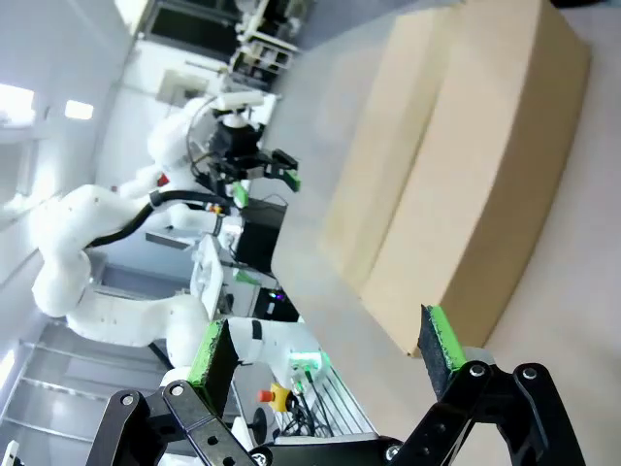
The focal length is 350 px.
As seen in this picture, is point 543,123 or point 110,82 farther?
point 110,82

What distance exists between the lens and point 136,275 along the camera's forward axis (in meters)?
5.058

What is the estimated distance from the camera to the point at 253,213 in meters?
2.032

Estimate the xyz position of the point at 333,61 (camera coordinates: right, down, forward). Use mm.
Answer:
(208, -1678, 3027)

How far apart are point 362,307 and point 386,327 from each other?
0.220m

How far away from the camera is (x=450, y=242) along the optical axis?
276 millimetres

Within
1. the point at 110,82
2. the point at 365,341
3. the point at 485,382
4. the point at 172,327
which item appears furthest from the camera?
the point at 110,82

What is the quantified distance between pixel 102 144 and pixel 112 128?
29.5 centimetres

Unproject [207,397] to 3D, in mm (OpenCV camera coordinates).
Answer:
(-35, 53, 108)

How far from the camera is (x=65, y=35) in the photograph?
2510 millimetres

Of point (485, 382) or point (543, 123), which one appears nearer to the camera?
point (485, 382)

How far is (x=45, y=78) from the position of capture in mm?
2470

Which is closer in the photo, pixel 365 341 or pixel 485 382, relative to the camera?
pixel 485 382

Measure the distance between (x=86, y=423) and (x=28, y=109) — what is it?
3.238 metres

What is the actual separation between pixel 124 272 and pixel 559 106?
5.712 metres

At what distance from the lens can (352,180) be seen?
44.5 cm

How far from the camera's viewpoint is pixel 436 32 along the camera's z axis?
33.2cm

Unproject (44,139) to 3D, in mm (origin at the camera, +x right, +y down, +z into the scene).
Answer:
(-2860, -1085, 2908)

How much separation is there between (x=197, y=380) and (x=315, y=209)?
26.91 inches

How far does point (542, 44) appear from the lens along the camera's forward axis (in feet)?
0.702

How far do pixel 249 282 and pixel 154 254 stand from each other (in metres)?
2.330

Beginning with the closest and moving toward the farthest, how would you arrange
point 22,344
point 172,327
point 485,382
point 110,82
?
point 485,382 < point 172,327 < point 22,344 < point 110,82

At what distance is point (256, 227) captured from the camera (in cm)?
187.0
